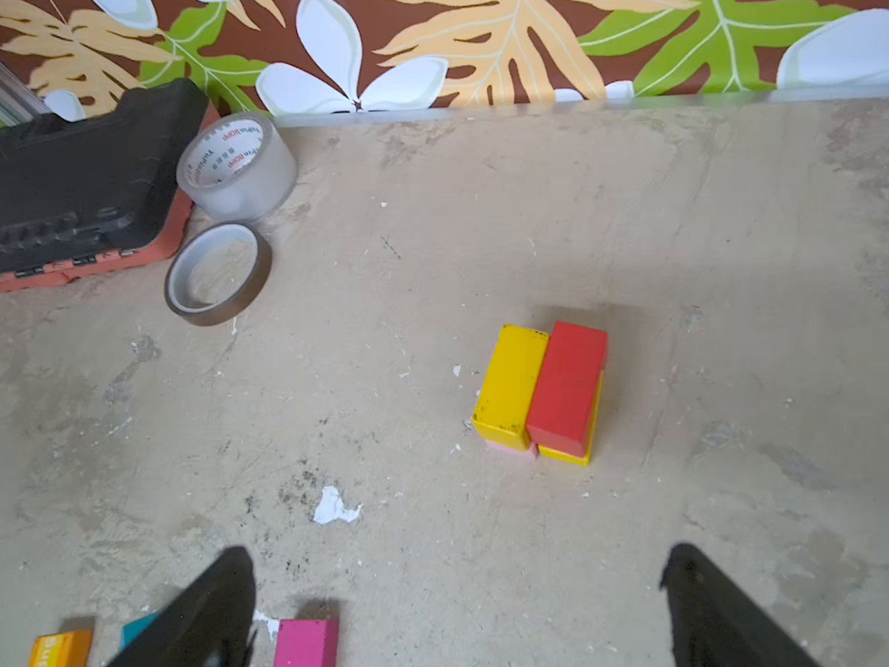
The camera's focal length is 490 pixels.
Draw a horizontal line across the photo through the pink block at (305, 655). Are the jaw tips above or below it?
Above
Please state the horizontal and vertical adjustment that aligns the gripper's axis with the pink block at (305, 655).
7.6 centimetres left and 18.4 centimetres down
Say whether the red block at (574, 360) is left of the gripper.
No
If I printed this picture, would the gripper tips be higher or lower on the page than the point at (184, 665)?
Higher
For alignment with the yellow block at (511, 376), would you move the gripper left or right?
Right
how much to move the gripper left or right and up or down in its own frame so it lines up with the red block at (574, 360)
6.6 centimetres right and 5.9 centimetres down
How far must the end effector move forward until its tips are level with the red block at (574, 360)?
15.6 centimetres
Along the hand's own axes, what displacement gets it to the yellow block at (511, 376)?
3.3 centimetres right, 6.9 centimetres down and 15.7 centimetres forward
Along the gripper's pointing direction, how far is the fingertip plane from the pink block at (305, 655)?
8.7 centimetres
